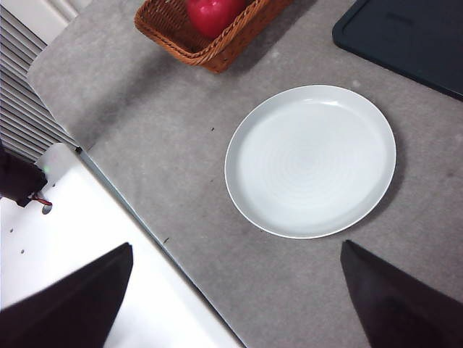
For the tomato and the white plate, which is farther from the camera? Tell me briefly.
Farther: the tomato
